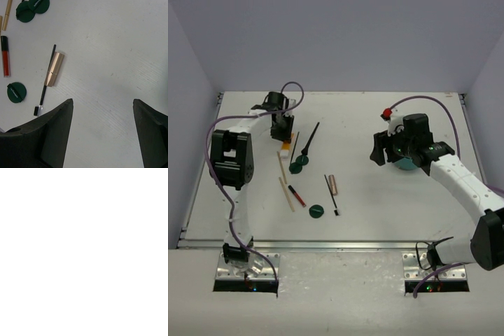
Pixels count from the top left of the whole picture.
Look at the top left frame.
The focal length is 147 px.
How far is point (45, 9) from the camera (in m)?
0.347
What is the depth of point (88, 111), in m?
0.322
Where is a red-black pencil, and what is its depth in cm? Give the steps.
Position in the image: (5, 56)
Edge pixels: (3, 36), (6, 76)
Size in the image = √((6 - 3)² + (76 - 36)²) = 40 px
Physical size ≈ 10.1 cm
Depth = focal length · physical size / size in the image = 147 · 10.1 / 40 = 37.1 cm
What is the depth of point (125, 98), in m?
0.307
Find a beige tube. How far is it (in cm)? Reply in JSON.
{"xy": [54, 69], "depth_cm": 32.4}
